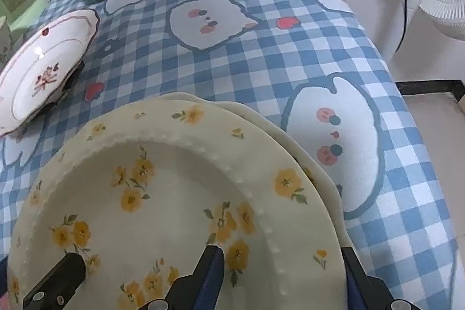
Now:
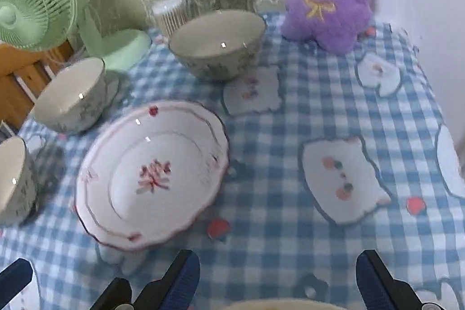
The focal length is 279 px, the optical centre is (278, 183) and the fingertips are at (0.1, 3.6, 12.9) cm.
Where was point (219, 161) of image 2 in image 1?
[89, 34]
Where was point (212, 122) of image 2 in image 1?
[88, 15]
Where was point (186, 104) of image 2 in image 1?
[69, 14]
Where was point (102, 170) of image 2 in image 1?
[7, 94]
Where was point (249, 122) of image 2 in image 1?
[124, 11]
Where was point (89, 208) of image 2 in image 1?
out of view
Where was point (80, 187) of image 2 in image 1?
out of view
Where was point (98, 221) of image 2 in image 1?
out of view
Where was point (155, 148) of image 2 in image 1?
[47, 59]
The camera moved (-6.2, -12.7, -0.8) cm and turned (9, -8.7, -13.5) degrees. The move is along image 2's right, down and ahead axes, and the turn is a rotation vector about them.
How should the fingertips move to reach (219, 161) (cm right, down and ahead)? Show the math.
Same point in image 1: (89, 34)
Lens distortion: too large to triangulate
Estimated depth ≈ 25.0 cm
Right of the camera = (x − centre x) × depth / focal length = (219 − 278) × 25.0 / 279 = -5.3 cm
Down from the camera = (y − centre y) × depth / focal length = (161 − 183) × 25.0 / 279 = -2.0 cm
Offset = (right, down, depth) − fingertips = (-5.3, -2.0, 25.0) − (0.1, 3.6, 12.9) = (-5.4, -5.6, 12.1) cm
Would the fingertips close on that exact spot? no
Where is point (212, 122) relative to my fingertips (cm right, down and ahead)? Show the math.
Same point in image 1: (88, 15)
Lens distortion: too large to triangulate
Estimated depth ≈ 27.5 cm
Right of the camera ≈ -6.8 cm
Down from the camera ≈ -6.2 cm
Offset = (right, down, depth) − fingertips = (-6.8, -6.2, 27.5) − (0.1, 3.6, 12.9) = (-6.9, -9.8, 14.6) cm
Would the fingertips close on that exact spot? no
